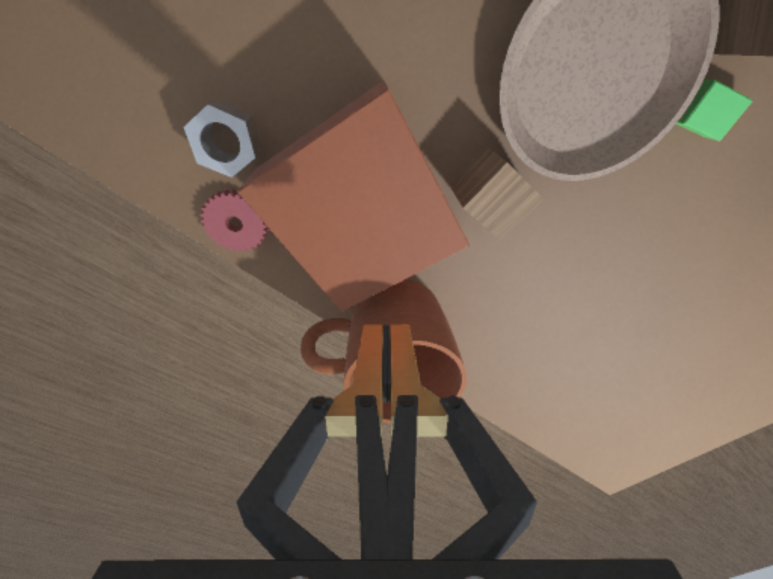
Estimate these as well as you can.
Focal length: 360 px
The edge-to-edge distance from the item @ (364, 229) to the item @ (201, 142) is 0.5 cm.
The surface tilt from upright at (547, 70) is 90°.
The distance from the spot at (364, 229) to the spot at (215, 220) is 10.1 cm.
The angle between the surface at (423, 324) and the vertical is 1°.
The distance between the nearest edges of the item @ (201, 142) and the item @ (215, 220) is 1.4 cm.
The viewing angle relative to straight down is 35°.
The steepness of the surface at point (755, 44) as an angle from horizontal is 90°.
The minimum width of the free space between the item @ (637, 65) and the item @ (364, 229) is 4.4 cm.
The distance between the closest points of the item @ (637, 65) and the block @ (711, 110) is 0.9 cm.
